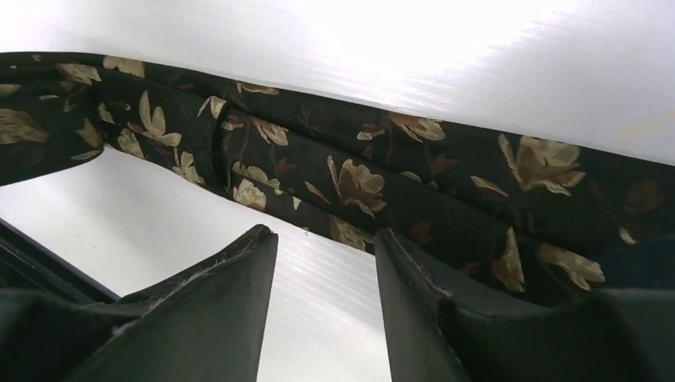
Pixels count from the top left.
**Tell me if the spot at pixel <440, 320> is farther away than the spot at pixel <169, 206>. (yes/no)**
No

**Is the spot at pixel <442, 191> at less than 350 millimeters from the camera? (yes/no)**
Yes

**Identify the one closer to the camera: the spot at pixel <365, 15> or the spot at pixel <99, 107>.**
The spot at pixel <365, 15>

